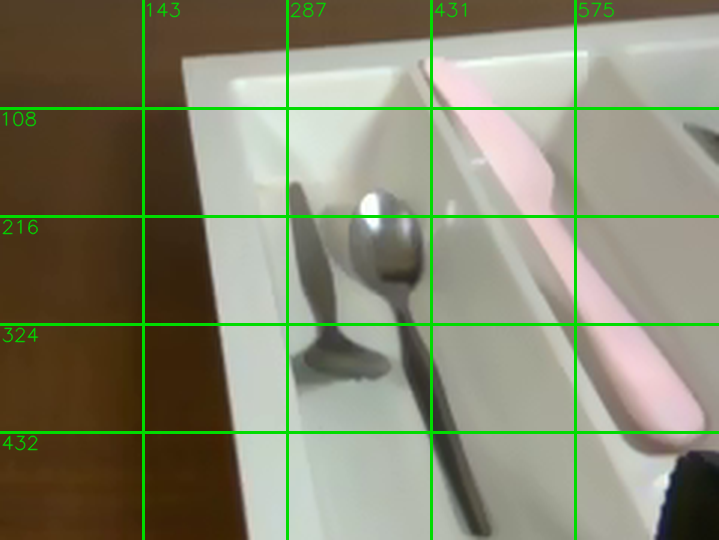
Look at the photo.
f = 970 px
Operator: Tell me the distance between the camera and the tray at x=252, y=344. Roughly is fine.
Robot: The tray at x=252, y=344 lies at roughly 28 centimetres from the camera.
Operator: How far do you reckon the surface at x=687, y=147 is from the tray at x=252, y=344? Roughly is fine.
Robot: The segment joining the surface at x=687, y=147 and the tray at x=252, y=344 has a length of 18 centimetres.
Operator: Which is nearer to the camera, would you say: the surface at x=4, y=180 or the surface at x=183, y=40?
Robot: Of the two, the surface at x=4, y=180 and the surface at x=183, y=40, the one nearest the camera is the surface at x=4, y=180.
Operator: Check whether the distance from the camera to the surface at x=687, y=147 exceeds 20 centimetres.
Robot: yes
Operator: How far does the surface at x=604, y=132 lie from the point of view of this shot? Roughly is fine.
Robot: The distance from the camera to the surface at x=604, y=132 is 41 centimetres.
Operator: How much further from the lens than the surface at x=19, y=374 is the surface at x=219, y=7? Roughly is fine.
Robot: The camera's distance to the surface at x=219, y=7 is greater than its distance to the surface at x=19, y=374 by 21 centimetres.
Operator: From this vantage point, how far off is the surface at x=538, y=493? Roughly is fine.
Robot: From the lens, the surface at x=538, y=493 is about 30 centimetres away.
